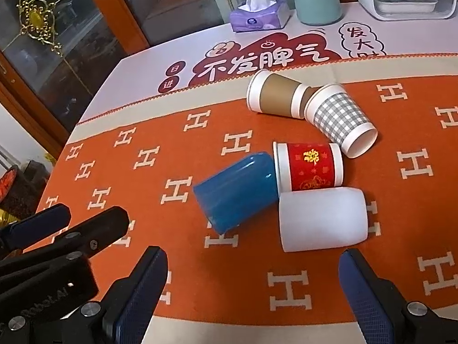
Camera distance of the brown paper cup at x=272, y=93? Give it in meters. The depth is 0.411m.
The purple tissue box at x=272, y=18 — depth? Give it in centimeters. Looks like 61.4cm.
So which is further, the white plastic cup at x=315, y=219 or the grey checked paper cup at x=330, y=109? The grey checked paper cup sits farther back.
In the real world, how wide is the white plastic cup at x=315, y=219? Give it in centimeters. Approximately 6.4cm.
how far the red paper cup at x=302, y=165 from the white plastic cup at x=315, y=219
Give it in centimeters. Somewhere around 6.7cm.
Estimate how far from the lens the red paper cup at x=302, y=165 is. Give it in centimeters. Close to 31.7cm.
